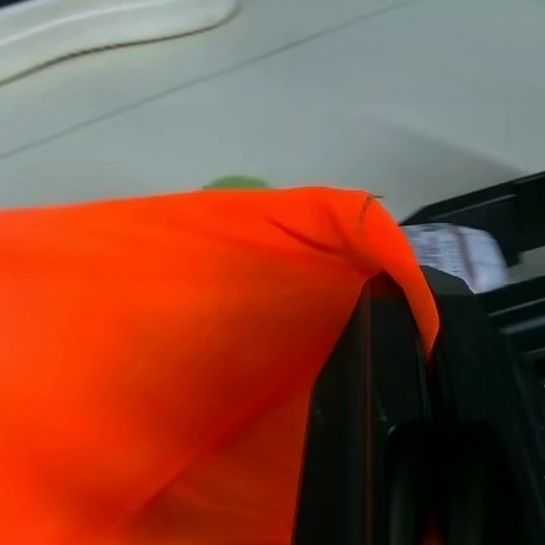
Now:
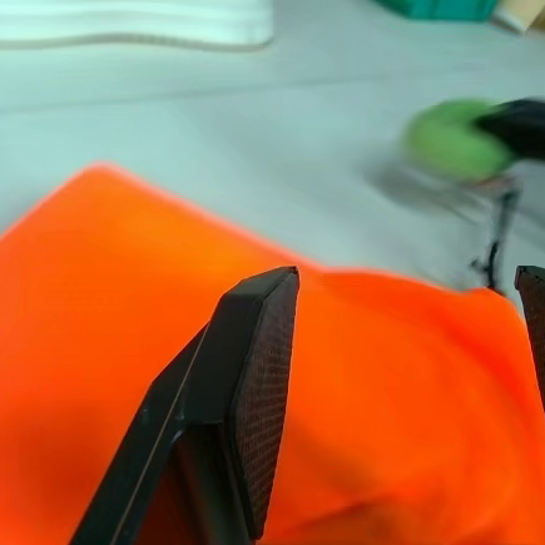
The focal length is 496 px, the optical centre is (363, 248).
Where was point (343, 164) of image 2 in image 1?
[318, 147]
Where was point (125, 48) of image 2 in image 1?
[75, 66]
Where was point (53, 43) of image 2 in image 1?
out of view
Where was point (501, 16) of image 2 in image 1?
out of view
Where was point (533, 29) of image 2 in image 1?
out of view
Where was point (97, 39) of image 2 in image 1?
[42, 65]
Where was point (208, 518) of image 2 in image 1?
on the gripper
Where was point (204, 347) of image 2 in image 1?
on the gripper
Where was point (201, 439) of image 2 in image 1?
on the gripper
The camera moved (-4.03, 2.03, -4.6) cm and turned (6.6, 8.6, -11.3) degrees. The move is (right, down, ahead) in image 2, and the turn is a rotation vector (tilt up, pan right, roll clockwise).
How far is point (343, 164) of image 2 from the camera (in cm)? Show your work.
Match in image 1: (318, 147)
Lens distortion: small
Corrected for the turn = (318, 147) rotated by (-6.6, -8.6, 11.3) degrees = (259, 189)
Disparity in x = 259 - 343 = -84 px
Pixels from centre = 259 - 363 = -104 px
Depth = (focal length * move right - pixels from centre * move ahead) / disparity = (496 * (-4.03) - (-104) * (-4.6)) / (-84) = (-1998.88 - 478.4) / (-84) = -2477.28 / (-84) = 29.5 cm
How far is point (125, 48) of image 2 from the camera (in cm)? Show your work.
Match in image 1: (75, 66)
Lens distortion: too large to triangulate
Estimated depth ≈ 34.2 cm
